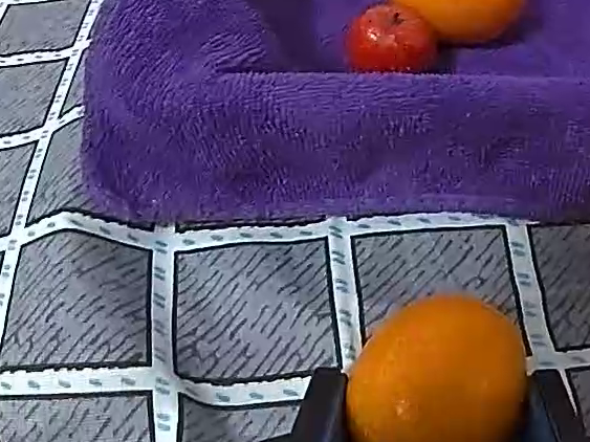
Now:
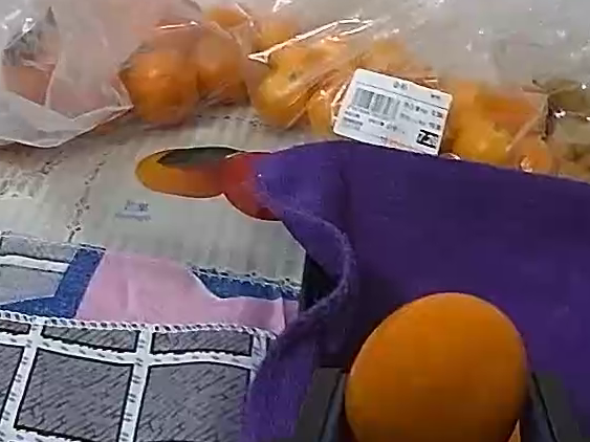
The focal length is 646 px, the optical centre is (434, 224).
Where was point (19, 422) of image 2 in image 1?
out of view
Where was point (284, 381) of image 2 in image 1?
out of view
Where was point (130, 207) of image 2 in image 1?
out of view
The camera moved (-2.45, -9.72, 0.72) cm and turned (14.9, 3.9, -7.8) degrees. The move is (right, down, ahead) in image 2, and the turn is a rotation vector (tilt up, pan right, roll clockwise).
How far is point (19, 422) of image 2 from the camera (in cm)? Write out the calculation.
Same point in image 1: out of view, so can't triangulate
Depth by eye ≈ 17.1 cm
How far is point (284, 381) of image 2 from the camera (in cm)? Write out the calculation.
Same point in image 1: out of view, so can't triangulate
Depth by eye ≈ 17.5 cm
